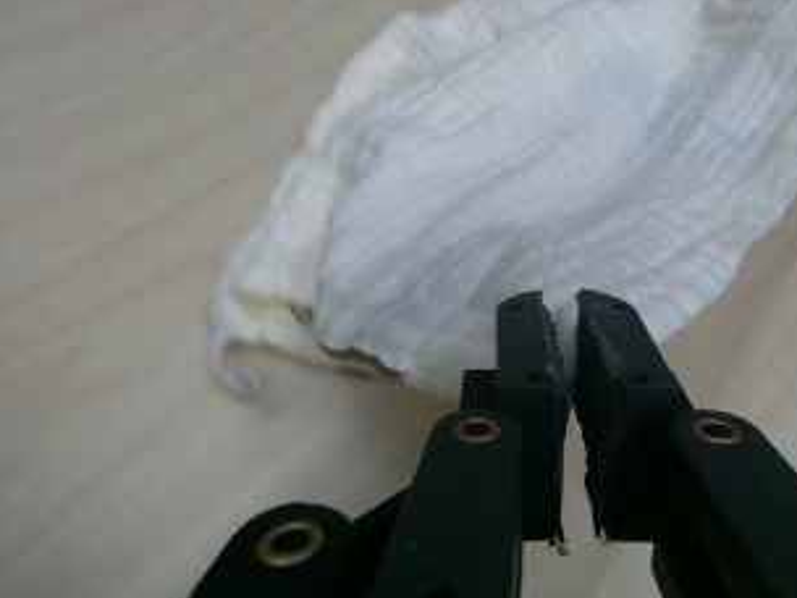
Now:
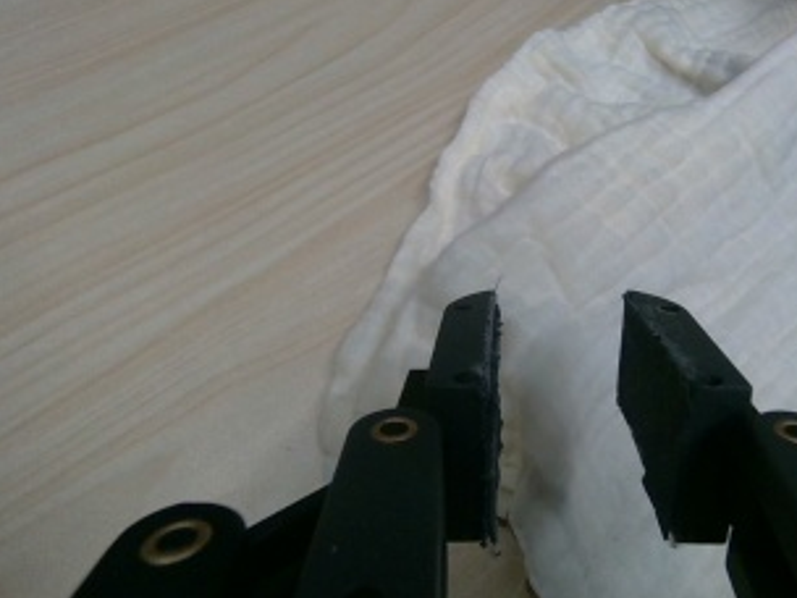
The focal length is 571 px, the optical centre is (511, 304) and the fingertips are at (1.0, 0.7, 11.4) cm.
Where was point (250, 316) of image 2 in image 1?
[153, 243]
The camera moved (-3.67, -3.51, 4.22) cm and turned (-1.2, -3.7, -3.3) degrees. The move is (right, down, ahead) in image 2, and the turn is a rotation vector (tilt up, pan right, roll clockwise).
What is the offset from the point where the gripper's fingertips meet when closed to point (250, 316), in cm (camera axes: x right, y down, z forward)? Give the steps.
Same point in image 1: (153, 243)
Lens distortion: small
Corrected for the turn = (153, 243) rotated by (1.2, 3.7, 3.3) degrees = (206, 215)
Disparity in y = 215 - 316 = -101 px
Pixels from centre = 215 - 304 = -89 px
Depth = (focal length × move down - pixels from centre × move ahead) / disparity = (571 × (-3.51) - (-89) × 4.22) / (-101) = (-2004.21 - (-375.58)) / (-101) = -1628.63 / (-101) = 16.1 cm
Right of the camera = (x - centre x) × depth / focal length = (250 - 511) × 16.1 / 571 = -7.4 cm
Down from the camera = (y - centre y) × depth / focal length = (316 - 304) × 16.1 / 571 = 0.3 cm
From the fingertips = (right, down, depth) - fingertips = (-7.4, 0.3, 16.1) - (1.0, 0.7, 11.4) = (-8.4, -0.4, 4.7) cm
Would closing now pinch that exact spot? no
